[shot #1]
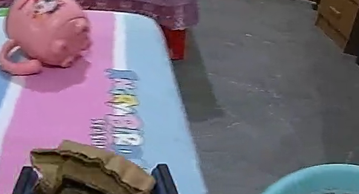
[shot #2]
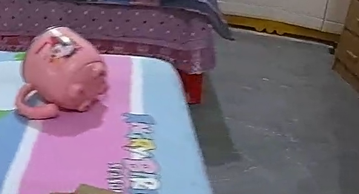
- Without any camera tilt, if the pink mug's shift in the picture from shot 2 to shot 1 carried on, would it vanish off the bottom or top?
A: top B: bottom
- A: top
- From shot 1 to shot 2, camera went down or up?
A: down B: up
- B: up
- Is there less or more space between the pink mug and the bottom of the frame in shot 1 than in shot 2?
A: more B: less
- A: more
